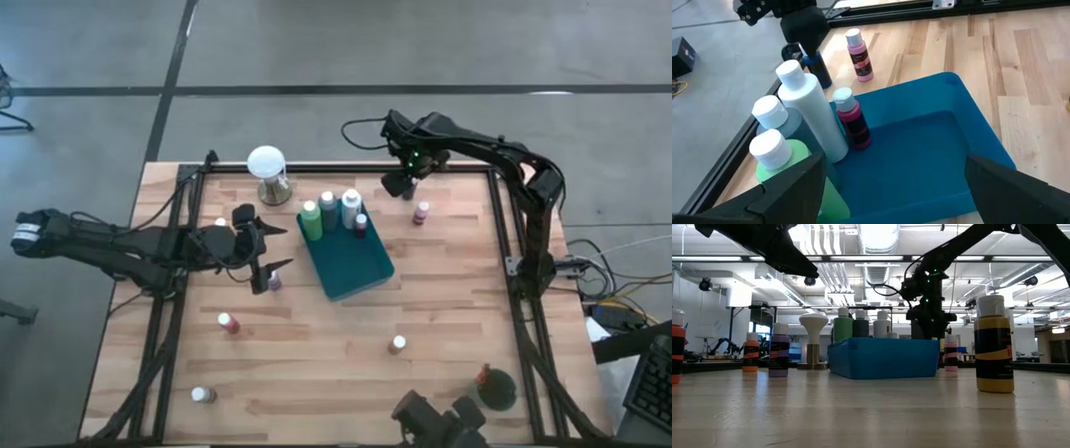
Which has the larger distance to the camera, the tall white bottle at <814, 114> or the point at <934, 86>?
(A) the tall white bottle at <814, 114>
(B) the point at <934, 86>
B
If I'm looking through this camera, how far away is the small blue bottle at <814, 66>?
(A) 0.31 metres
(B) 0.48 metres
B
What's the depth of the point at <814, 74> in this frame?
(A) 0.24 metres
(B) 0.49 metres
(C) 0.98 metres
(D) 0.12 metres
B
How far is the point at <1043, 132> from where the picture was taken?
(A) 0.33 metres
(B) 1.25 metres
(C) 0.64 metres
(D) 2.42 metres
A
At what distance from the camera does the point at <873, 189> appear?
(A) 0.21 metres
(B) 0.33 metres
B
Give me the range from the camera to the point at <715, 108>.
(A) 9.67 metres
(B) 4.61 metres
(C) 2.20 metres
C
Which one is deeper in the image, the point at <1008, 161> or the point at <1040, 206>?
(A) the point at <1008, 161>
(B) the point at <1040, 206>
A
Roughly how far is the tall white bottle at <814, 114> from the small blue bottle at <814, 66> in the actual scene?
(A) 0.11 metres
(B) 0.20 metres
B
